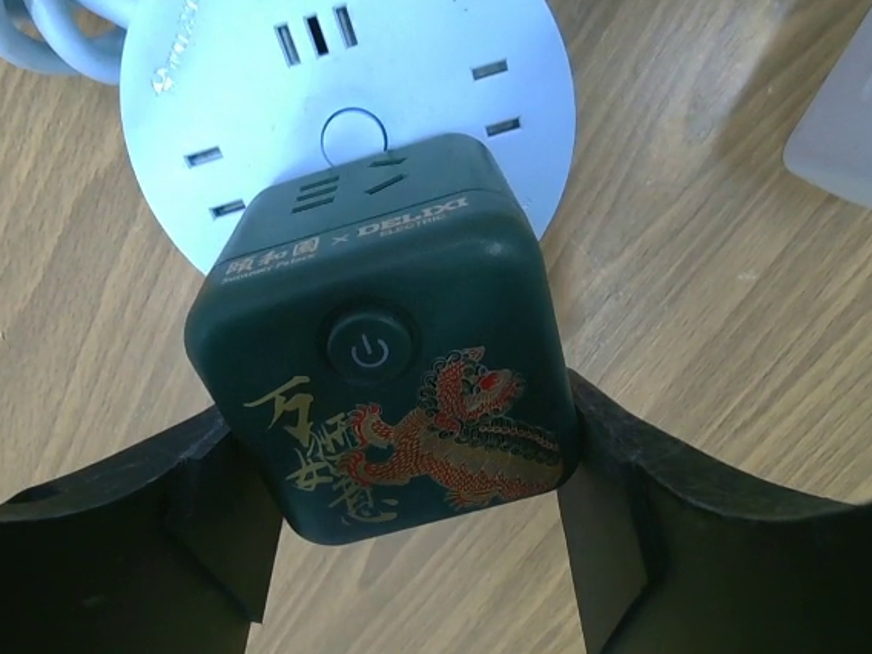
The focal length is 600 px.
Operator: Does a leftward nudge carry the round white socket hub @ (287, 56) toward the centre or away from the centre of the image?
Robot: Away from the centre.
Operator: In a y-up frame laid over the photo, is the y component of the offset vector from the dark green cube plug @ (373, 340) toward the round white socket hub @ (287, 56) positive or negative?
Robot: Positive.
